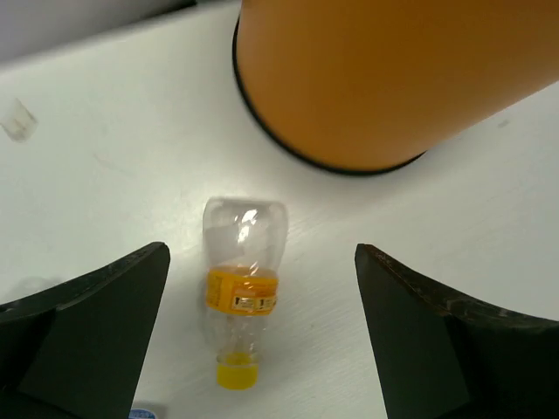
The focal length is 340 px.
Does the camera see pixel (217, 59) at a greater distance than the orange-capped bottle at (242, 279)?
Yes.
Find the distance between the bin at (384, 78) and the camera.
It's roughly 17.8 cm from the lens.
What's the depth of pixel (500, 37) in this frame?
13.3 cm from the camera.
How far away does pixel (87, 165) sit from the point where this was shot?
Its depth is about 29.7 cm.
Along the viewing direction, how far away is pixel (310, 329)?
Approximately 30.8 cm.
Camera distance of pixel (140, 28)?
32.0 cm.
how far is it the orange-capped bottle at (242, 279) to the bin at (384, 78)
Straight line: 16.1 cm.
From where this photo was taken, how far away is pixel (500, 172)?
I'd estimate 35.9 cm.
